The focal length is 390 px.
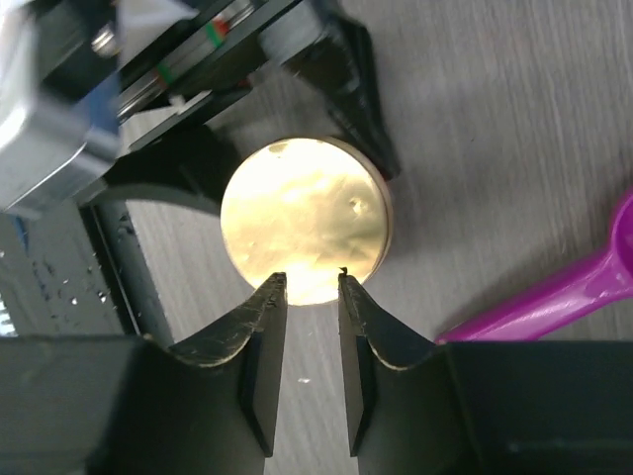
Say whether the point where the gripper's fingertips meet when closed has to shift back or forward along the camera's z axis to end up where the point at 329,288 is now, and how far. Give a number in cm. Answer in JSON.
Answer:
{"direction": "forward", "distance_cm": 3.6}

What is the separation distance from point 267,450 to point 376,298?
164 millimetres

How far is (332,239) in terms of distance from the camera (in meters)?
0.18

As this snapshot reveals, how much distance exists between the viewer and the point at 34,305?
0.32 meters

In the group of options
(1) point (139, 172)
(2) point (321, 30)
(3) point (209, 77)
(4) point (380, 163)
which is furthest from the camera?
(4) point (380, 163)

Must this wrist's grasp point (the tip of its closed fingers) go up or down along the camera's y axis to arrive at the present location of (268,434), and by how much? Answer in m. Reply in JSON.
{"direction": "down", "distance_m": 0.034}

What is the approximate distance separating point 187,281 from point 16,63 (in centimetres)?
22.2

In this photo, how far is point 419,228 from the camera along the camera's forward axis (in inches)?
9.39

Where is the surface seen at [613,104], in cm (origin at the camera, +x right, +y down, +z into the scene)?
(15.5, -7.0, 20.1)

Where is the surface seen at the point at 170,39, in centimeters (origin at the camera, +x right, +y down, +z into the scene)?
(-4.8, -6.4, 12.4)

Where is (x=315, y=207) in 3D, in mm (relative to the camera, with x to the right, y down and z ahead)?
(-1, -14, 178)

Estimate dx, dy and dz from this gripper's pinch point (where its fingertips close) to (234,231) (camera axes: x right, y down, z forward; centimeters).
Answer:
(-3.8, -2.1, 4.2)

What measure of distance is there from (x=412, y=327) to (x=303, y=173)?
137 millimetres

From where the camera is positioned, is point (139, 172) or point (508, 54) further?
point (508, 54)

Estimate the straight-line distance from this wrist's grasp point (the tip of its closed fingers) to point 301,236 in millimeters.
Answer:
38

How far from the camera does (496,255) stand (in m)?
0.23

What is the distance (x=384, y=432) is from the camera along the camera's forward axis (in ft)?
0.20

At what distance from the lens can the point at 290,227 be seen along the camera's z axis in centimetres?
18.3

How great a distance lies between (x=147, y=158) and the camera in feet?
0.60

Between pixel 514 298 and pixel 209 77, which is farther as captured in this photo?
pixel 514 298

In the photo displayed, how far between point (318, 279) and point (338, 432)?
0.534 ft

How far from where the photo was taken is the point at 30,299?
31.8 cm

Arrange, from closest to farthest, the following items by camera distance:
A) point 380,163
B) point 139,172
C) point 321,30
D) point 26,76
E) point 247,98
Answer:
point 26,76
point 321,30
point 139,172
point 380,163
point 247,98

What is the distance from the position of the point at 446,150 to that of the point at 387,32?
0.245 feet

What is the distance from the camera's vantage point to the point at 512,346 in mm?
35

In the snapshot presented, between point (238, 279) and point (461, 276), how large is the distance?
0.15 meters

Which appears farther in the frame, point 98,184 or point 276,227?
point 276,227
